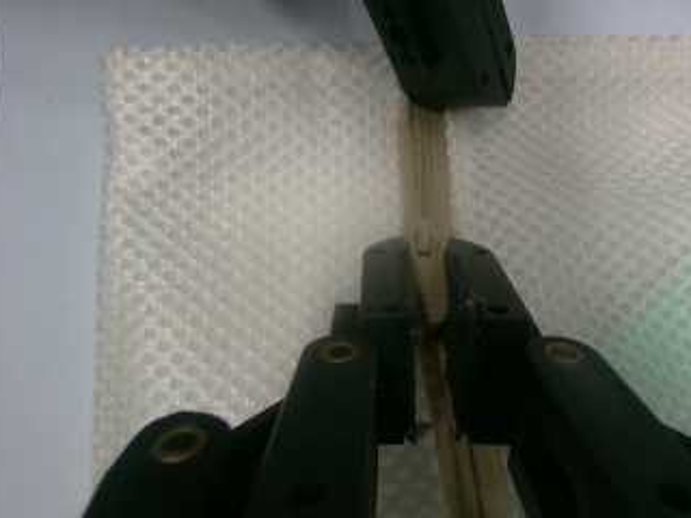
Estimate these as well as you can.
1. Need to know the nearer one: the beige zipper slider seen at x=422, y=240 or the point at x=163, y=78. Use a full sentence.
Of the beige zipper slider seen at x=422, y=240 and the point at x=163, y=78, the shallower in depth is the beige zipper slider seen at x=422, y=240.
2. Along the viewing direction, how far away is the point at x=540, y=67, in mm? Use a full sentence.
The point at x=540, y=67 appears at a camera distance of 131 mm.
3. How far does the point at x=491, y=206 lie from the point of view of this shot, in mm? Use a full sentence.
In this image, the depth of the point at x=491, y=206 is roughly 121 mm.
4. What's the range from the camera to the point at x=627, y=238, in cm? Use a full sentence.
The range from the camera to the point at x=627, y=238 is 12.1 cm.
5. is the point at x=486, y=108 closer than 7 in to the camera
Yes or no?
yes
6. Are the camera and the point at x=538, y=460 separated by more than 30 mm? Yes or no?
yes
